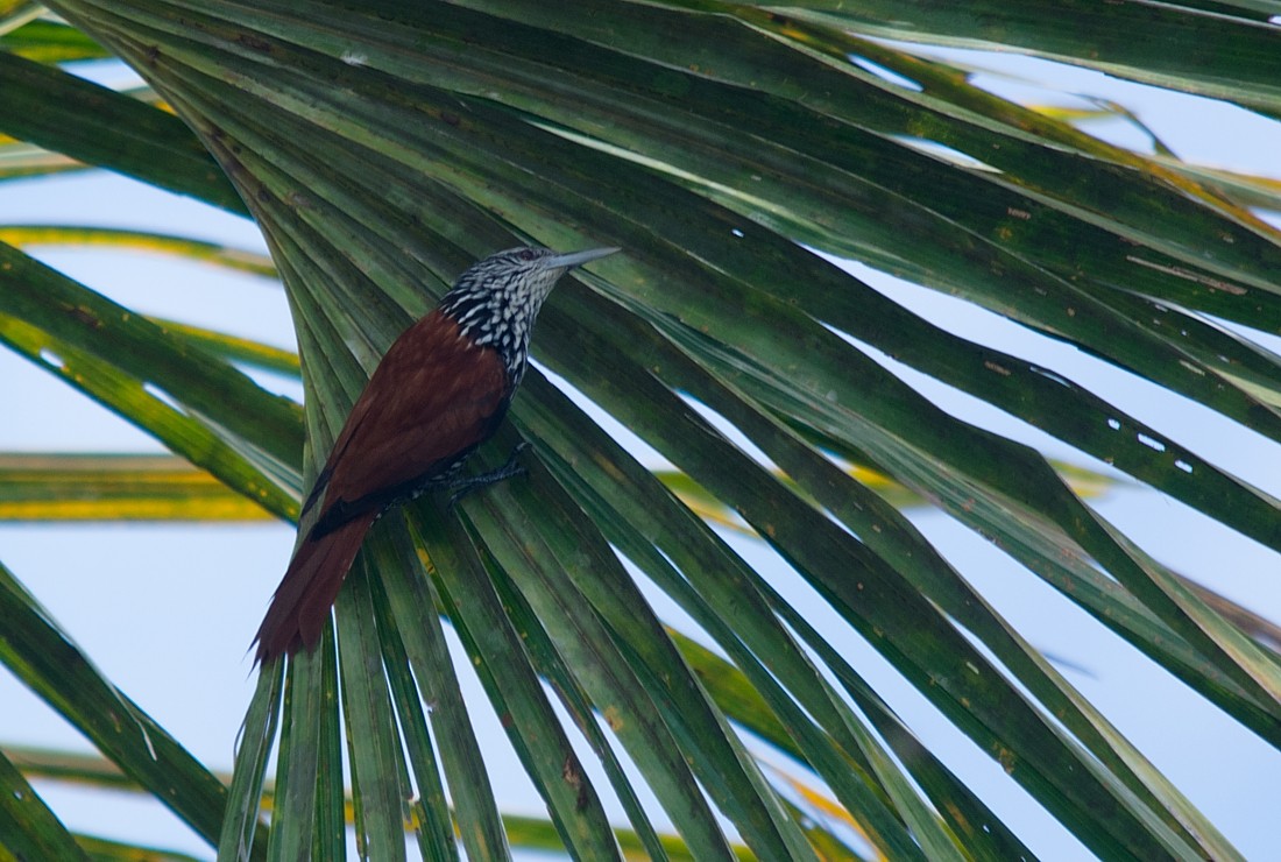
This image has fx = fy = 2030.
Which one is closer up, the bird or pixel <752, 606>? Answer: Pixel <752, 606>.
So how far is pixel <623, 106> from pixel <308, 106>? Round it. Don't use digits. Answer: Five inches.
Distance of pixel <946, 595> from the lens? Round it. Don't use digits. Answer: Twenty-five inches.
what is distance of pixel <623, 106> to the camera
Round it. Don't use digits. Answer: Twenty-seven inches.
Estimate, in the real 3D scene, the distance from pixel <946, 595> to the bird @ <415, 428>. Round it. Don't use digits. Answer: Nine inches.
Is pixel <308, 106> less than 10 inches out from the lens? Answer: No.
